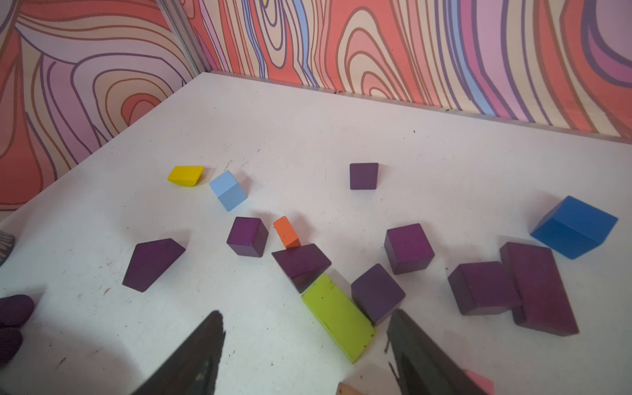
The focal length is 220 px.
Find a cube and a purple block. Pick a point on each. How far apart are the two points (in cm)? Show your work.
Cube: pixel (378, 295), depth ≈ 17.1 cm
Purple block: pixel (545, 311), depth ≈ 15.8 cm
Difference in the image plane ≈ 11.5 cm
Depth difference = 17.1 - 15.8 = 1.3 cm
Straight-line distance = √(difference in the image plane² + depth difference²) = √(11.5² + 1.3²) = 11.6 cm
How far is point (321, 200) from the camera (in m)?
0.271
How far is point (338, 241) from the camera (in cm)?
23.6
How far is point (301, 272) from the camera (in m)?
0.190
